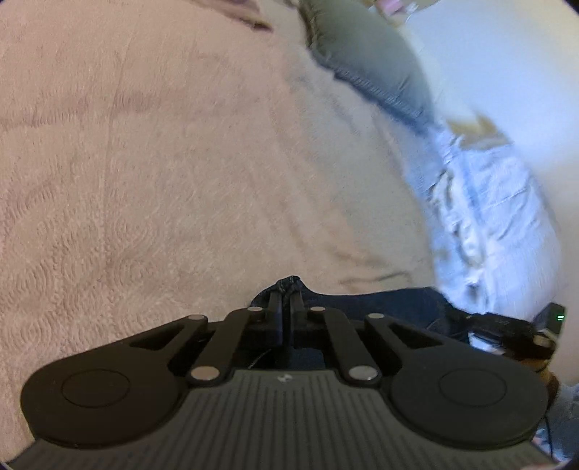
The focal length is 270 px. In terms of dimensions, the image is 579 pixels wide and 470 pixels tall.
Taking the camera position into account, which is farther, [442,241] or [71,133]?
[442,241]

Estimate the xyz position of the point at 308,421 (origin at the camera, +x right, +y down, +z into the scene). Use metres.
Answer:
(0.005, 0.038, 0.045)

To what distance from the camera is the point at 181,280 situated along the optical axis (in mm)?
160

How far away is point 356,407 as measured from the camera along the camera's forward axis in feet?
0.157

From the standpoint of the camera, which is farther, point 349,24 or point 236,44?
point 349,24

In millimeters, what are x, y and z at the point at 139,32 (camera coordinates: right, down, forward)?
(-157, -214, 198)

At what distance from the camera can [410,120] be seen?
0.623m

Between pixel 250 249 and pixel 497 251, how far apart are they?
31.95 inches

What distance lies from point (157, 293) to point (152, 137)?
122 mm

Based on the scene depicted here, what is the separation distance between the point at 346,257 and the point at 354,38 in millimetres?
476

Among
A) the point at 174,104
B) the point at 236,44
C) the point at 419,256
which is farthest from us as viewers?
the point at 419,256

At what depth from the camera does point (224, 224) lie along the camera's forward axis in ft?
0.657

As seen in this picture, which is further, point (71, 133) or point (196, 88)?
point (196, 88)

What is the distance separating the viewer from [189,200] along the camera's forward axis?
189 millimetres

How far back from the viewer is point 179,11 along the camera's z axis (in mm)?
246

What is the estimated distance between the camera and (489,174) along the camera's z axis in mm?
681

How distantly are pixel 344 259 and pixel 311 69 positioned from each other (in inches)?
13.56

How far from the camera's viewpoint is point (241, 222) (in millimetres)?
212

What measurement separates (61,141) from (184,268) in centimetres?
13.0

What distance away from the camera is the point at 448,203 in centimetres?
61.2

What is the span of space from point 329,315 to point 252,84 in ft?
0.981

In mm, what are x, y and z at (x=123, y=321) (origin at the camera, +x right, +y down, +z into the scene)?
(-90, 50, 125)

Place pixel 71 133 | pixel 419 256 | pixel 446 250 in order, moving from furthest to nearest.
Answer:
pixel 446 250 > pixel 419 256 > pixel 71 133
